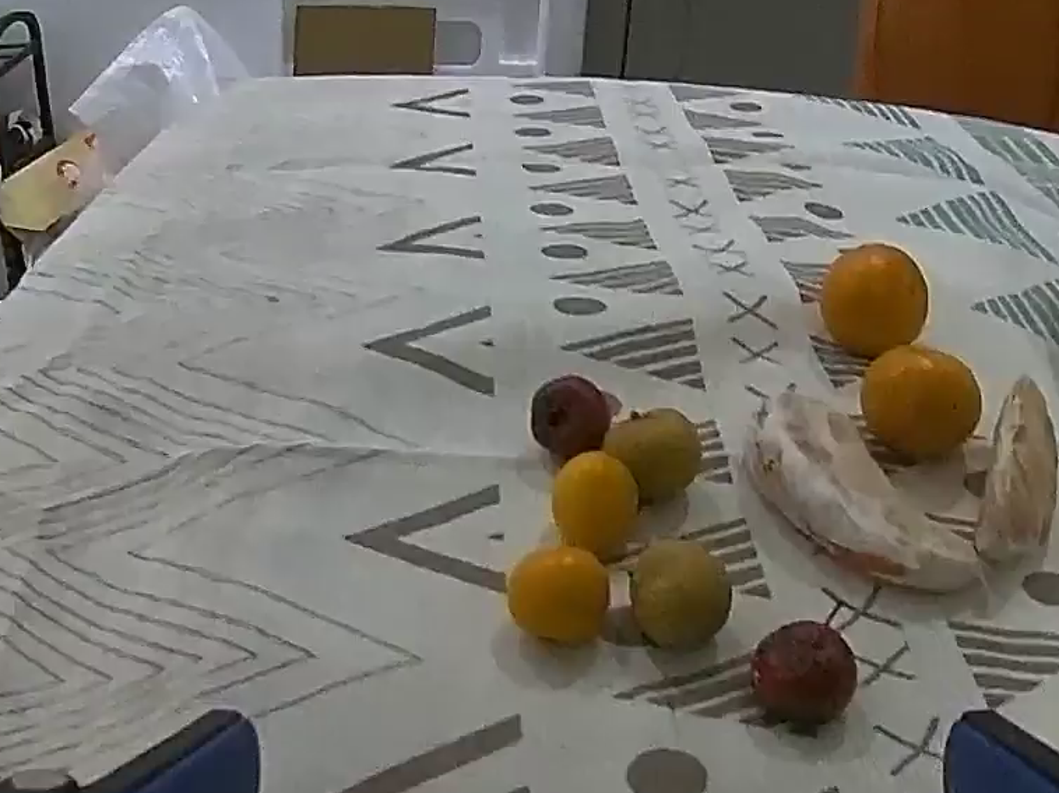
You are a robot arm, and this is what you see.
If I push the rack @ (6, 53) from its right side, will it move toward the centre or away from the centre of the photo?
Away from the centre
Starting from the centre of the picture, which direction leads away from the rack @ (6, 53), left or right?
Right
